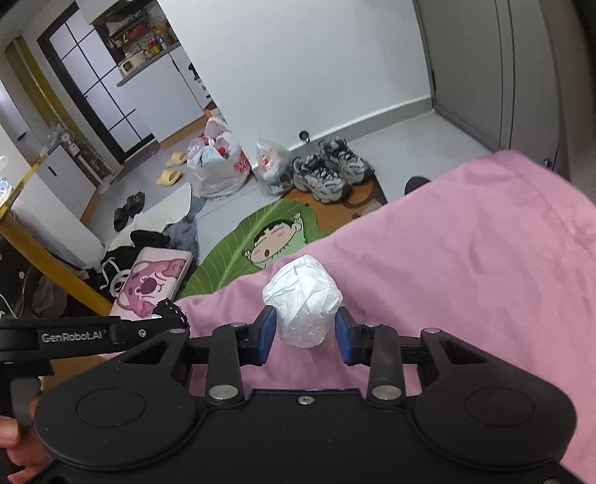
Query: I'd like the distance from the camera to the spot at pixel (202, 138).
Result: Approx. 116.2 cm.
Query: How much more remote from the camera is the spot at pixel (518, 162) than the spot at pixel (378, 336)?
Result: Approx. 12.1 cm.
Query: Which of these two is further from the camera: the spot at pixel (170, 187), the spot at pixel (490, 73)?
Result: The spot at pixel (170, 187).
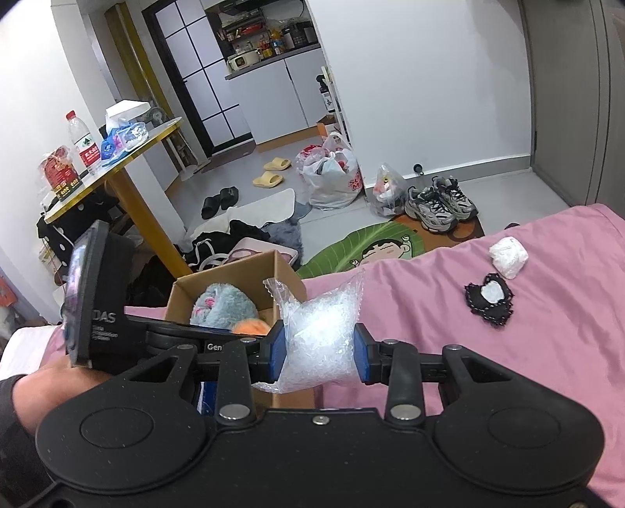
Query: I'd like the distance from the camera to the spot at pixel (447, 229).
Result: Approx. 102.5 cm.
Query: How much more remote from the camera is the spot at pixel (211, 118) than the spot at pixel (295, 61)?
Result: Approx. 72.9 cm.
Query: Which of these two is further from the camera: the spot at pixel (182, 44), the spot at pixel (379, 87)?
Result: The spot at pixel (182, 44).
